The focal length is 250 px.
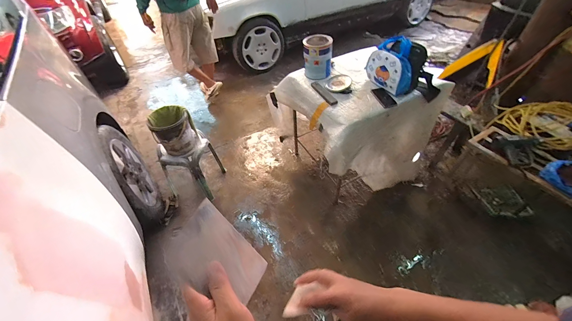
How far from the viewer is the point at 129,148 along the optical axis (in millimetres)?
1740

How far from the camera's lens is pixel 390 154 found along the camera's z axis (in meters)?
1.688

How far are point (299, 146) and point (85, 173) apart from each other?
1.446 m

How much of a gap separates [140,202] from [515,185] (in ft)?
8.736

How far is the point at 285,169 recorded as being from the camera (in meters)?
2.005

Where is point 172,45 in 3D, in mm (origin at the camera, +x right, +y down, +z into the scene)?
(-1049, -1066, 2271)

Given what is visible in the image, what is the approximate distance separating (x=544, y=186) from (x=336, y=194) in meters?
1.065

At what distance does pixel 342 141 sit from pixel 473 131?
1.102 m

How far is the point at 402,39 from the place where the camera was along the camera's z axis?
4.116ft

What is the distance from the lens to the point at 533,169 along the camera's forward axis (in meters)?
1.138

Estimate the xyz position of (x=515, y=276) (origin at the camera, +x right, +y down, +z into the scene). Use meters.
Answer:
(1.387, 0.703, 1.479)

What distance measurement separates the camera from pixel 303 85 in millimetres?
1494

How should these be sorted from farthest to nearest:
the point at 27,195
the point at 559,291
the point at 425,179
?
the point at 425,179 → the point at 559,291 → the point at 27,195

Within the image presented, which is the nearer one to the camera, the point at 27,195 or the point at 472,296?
the point at 27,195

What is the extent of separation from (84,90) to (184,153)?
0.766 metres

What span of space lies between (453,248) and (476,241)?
0.473 ft

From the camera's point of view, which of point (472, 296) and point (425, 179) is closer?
point (472, 296)

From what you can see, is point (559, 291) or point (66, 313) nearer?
point (66, 313)

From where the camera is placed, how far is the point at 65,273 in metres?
0.654

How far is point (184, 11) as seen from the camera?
2.166m

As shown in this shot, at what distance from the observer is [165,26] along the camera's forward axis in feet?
7.212

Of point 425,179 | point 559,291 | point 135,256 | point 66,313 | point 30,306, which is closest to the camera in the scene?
point 30,306

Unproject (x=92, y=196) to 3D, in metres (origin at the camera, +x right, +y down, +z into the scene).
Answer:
(-0.770, 0.145, 0.976)
